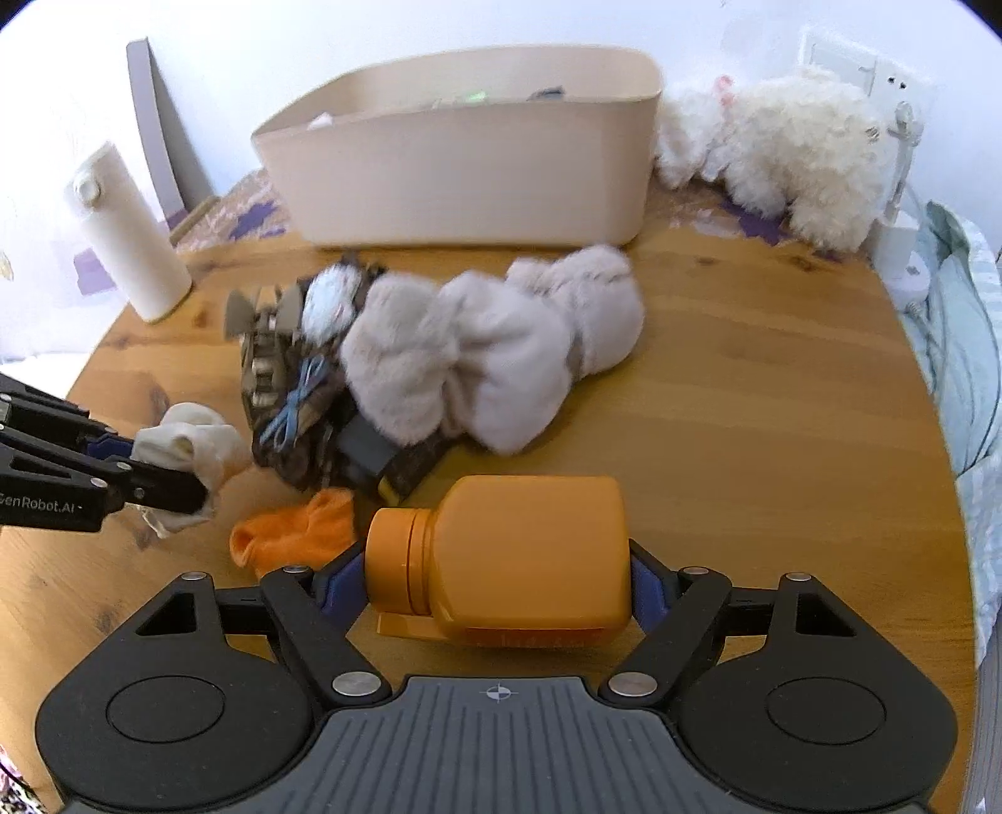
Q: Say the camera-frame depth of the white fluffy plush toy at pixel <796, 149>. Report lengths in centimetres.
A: 25.5 centimetres
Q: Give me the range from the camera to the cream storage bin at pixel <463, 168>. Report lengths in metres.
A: 0.245 metres
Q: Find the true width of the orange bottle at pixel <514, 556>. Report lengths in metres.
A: 0.044 metres
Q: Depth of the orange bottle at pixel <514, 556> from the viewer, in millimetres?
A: 109 millimetres
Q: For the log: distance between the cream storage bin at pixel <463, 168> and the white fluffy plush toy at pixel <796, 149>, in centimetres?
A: 25.3 centimetres
